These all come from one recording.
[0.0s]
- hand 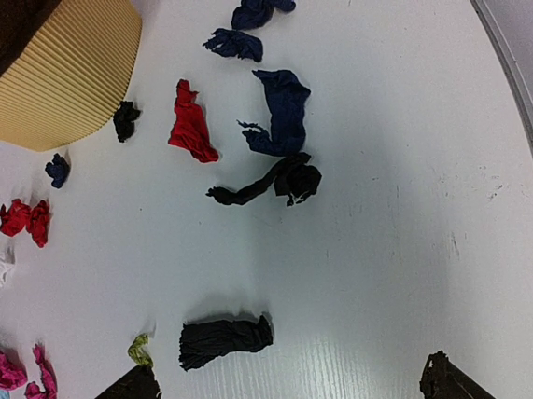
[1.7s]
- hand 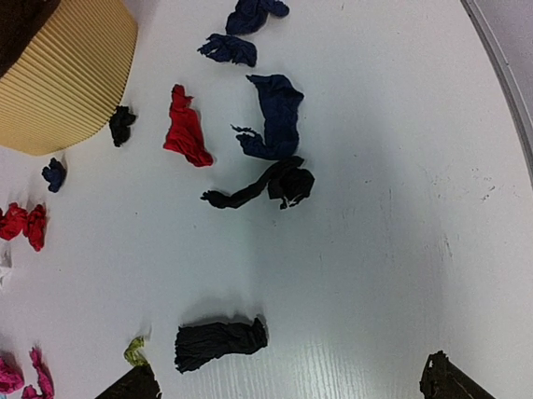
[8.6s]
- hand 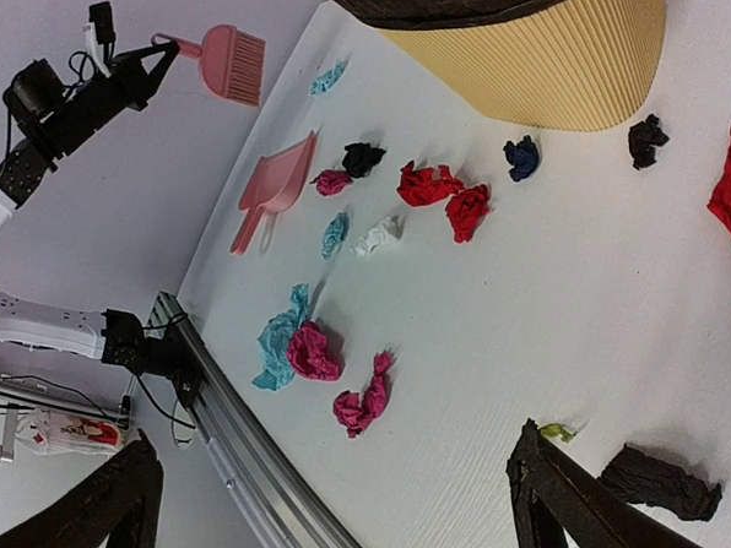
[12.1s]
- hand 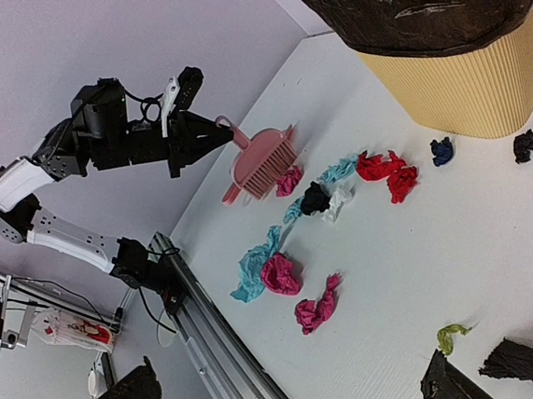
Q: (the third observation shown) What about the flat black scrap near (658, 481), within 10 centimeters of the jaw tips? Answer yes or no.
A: no
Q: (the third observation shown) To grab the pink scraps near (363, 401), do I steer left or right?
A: right
